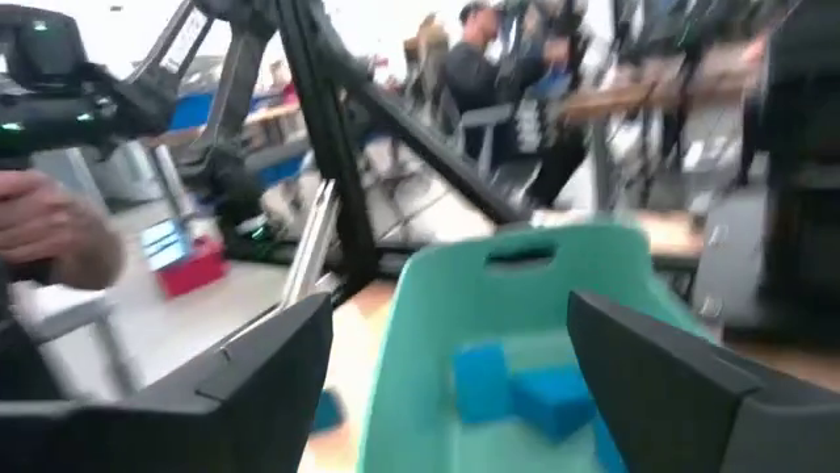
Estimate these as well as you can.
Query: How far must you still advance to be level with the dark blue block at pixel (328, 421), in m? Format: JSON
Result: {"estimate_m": 0.105}
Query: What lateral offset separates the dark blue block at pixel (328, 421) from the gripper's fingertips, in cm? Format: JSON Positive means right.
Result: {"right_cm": -6.5}
